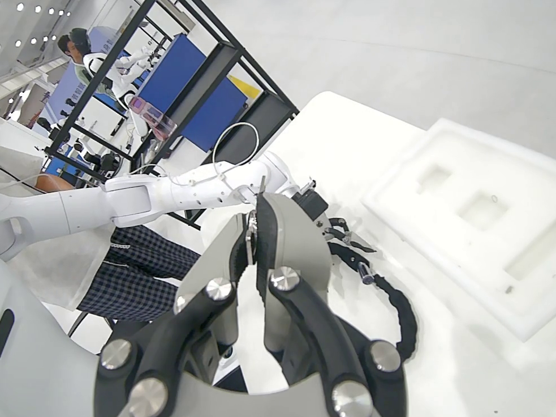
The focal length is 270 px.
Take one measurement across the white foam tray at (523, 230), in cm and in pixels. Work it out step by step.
Actual span ≈ 20.8 cm
Edge pixels: (448, 275), (549, 157)
Span in the image = √((549 - 448)² + (275 - 157)²) = 155 px
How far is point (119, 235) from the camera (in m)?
0.938
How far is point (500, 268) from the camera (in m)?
0.329
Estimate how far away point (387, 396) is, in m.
0.063
